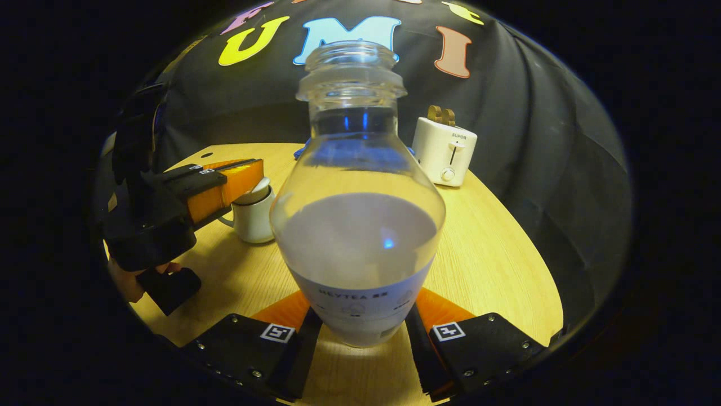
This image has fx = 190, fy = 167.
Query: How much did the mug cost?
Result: The photo doesn't show the mug's price, so I can't tell.
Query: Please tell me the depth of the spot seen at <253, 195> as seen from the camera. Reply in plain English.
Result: The spot seen at <253, 195> sits 17.2 cm from the camera.
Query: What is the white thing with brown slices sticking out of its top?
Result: A toaster
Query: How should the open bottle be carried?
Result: Keep it upright with a firm but gentle grip, since it has no cap on and anything inside could spill.
